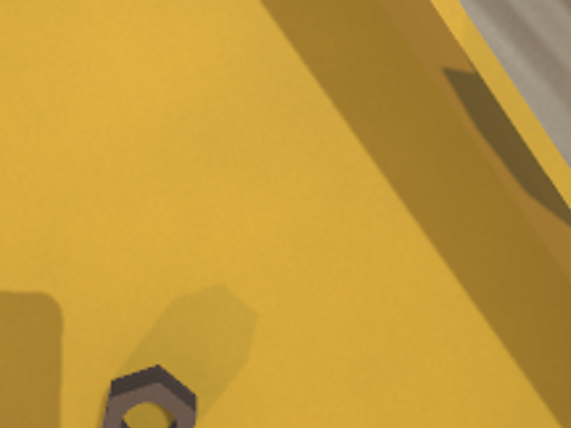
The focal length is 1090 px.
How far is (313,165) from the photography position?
6.20 inches

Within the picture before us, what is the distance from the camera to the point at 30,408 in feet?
0.53

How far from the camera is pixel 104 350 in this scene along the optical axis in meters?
0.16

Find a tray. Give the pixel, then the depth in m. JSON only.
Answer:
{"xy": [72, 194], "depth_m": 0.155}

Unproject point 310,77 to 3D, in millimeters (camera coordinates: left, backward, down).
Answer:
(-4, -154, -19)

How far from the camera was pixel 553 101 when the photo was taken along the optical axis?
0.16m

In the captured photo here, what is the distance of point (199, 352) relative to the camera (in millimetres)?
163

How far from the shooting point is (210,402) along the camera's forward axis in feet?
0.54

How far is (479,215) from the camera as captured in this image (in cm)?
16.2

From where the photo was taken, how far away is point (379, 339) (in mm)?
165
